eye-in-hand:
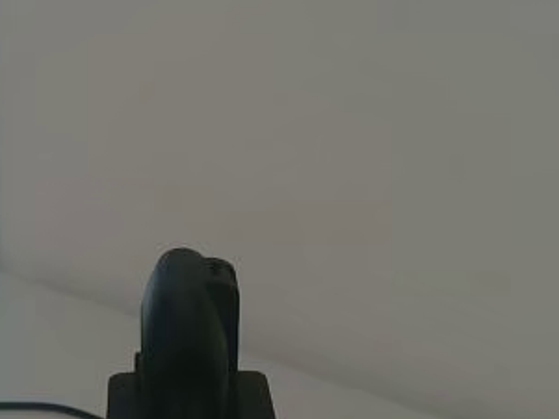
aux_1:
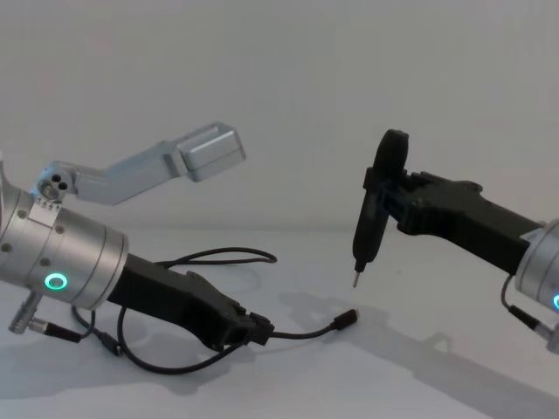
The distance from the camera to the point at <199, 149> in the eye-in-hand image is 57.3 centimetres.
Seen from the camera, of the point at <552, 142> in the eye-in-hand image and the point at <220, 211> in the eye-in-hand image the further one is the point at <220, 211> in the eye-in-hand image.
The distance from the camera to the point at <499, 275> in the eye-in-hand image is 46.9 centimetres.
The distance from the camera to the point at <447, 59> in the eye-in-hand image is 46.6 centimetres.
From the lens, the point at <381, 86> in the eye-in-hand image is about 49.0 centimetres away.
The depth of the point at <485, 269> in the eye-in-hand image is 47.3 centimetres.
